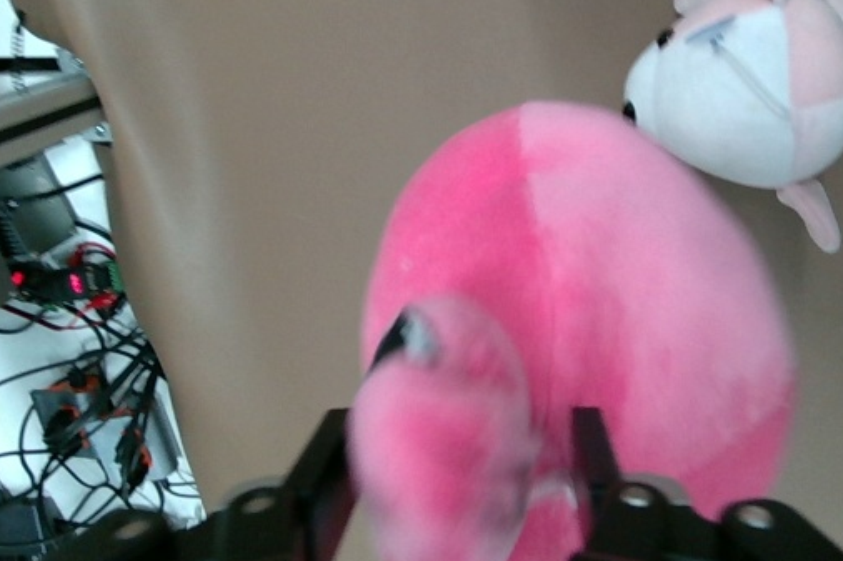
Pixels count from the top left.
Q1. How much lateral travel brings the tool tip in line with the small pink-and-white puppy plush at [747, 90]? Tell me briefly.
A1. About 0.120 meters right.

Q2. How far should you strafe to line up with the pink toy at [562, 270]? Tell me briefly.
A2. Looks like 0.026 meters right.

Q3. Would moving the gripper 0.1 meters in its pointing direction leave it still before the small pink-and-white puppy plush at [747, 90]?
A3. yes

